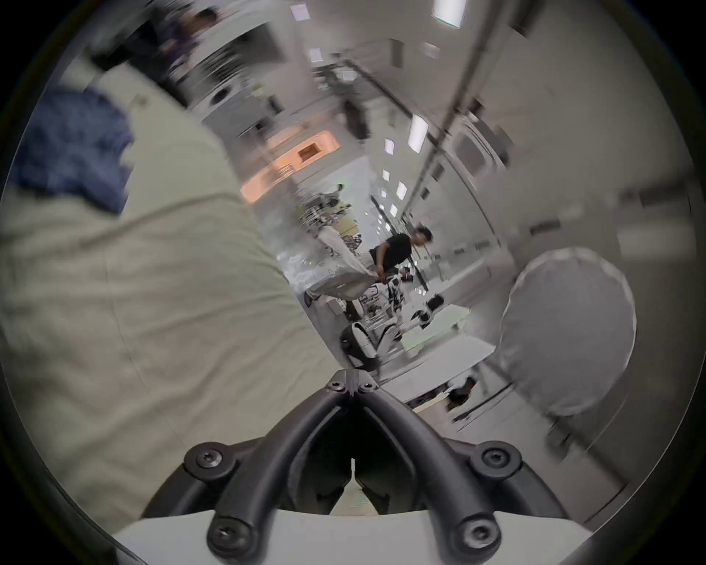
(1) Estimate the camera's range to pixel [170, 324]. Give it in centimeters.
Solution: 26.5
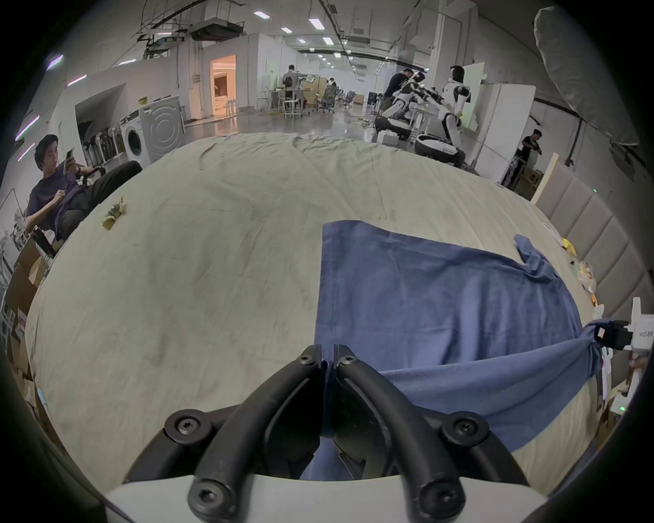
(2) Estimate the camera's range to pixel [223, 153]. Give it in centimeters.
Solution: 51.8
